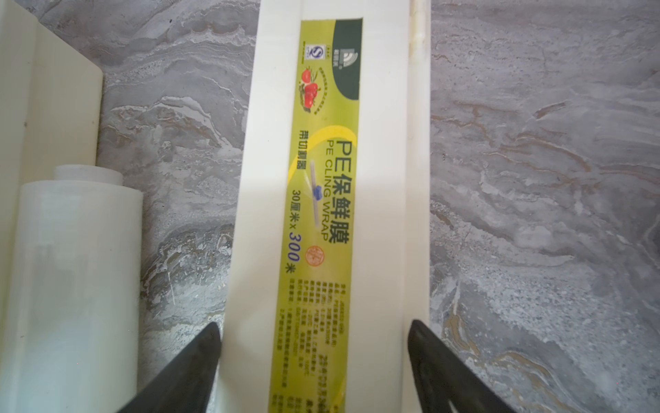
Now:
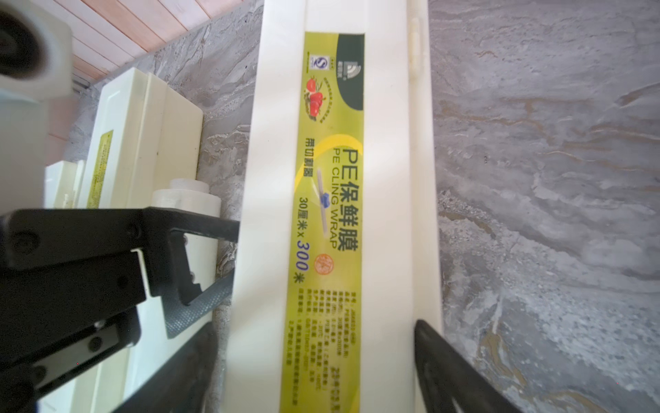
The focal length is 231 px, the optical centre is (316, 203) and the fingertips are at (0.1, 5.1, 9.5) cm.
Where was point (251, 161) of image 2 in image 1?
[246, 154]
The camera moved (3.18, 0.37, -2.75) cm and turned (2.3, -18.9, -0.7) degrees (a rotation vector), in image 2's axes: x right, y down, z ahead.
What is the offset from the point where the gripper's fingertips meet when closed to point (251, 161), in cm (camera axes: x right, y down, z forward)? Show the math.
Match in image 1: (246, 154)
Lens distortion: small
With the camera's turn undone = (246, 154) rotated by (-2.3, 18.9, 0.7) degrees = (325, 165)
Parallax in x = 325 − 251 = 74 px
Pixels from centre = 325 − 316 = 9 px
Depth = (focal length × move right − pixels from centre × move ahead) ÷ parallax = (231 × 3.18 − 9 × (-2.75)) ÷ 74 = (734.58 − (-24.75)) ÷ 74 = 759.33 ÷ 74 = 10.3 cm
Right of the camera = (x − centre x) × depth ÷ focal length = (251 − 316) × 10.3 ÷ 231 = -2.9 cm
Down from the camera = (y − centre y) × depth ÷ focal length = (161 − 203) × 10.3 ÷ 231 = -1.9 cm
From the fingertips = (right, down, depth) − fingertips = (-2.9, -1.9, 10.3) − (0.1, 5.1, 9.5) = (-3.0, -7.0, 0.8) cm
Between the fingers? no
